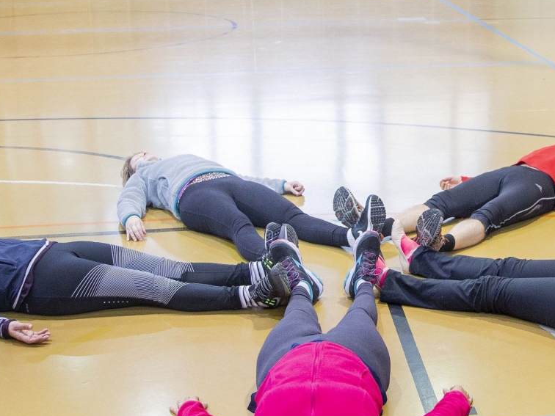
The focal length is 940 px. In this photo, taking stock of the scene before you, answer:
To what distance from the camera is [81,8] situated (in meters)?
11.3

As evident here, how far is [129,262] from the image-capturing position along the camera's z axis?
3639 millimetres

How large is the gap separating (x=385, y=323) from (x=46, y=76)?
191 inches

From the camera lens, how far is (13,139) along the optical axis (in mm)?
5789

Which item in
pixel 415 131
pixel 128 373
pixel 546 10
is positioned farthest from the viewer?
pixel 546 10

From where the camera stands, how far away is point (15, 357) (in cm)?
329

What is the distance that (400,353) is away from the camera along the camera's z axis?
10.3 ft

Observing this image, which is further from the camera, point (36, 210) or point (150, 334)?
point (36, 210)

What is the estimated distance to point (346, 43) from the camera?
8.55m

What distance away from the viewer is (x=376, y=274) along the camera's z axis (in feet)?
11.3

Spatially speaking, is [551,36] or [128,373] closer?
[128,373]

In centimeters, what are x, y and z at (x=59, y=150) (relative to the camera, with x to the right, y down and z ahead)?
(-119, -33, 550)

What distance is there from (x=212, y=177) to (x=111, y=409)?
156cm

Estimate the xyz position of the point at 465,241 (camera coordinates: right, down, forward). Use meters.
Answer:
(0.78, 0.14, 3.86)

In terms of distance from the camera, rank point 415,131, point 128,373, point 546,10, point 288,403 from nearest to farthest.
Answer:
1. point 288,403
2. point 128,373
3. point 415,131
4. point 546,10

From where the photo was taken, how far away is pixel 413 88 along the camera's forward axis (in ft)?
21.8

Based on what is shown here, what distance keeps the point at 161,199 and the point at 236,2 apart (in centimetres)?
756

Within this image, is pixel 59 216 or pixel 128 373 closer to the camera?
pixel 128 373

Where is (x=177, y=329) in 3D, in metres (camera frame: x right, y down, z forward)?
(-0.34, 0.42, 3.41)

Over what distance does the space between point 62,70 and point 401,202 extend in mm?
4125

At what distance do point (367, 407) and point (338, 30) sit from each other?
7195 millimetres

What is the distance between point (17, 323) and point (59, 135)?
2637 mm

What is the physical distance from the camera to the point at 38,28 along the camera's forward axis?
9.87 meters
